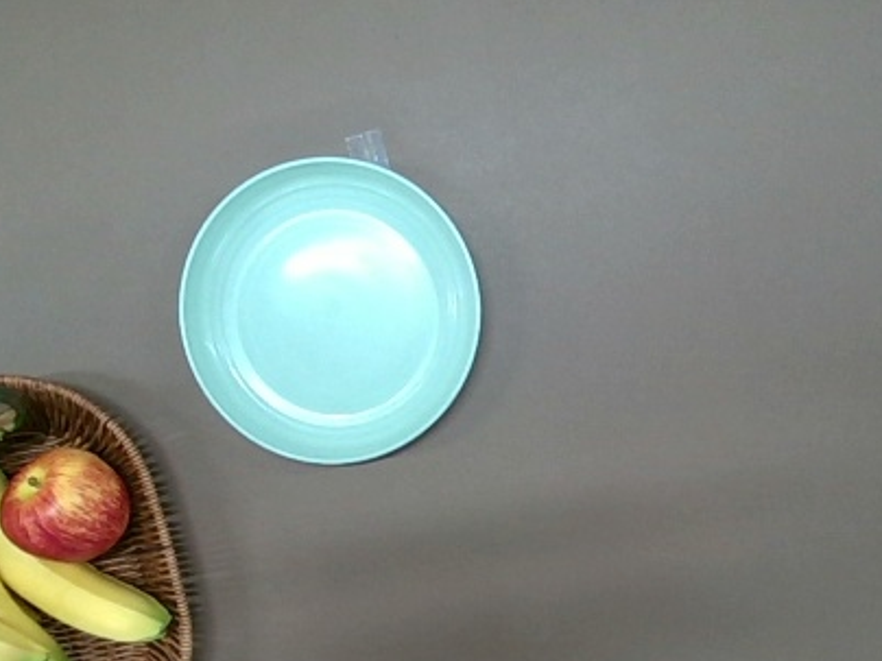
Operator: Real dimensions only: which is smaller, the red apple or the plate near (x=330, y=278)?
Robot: the red apple
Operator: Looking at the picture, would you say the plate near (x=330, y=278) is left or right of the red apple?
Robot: right
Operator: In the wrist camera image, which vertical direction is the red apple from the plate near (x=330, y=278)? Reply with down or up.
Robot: down
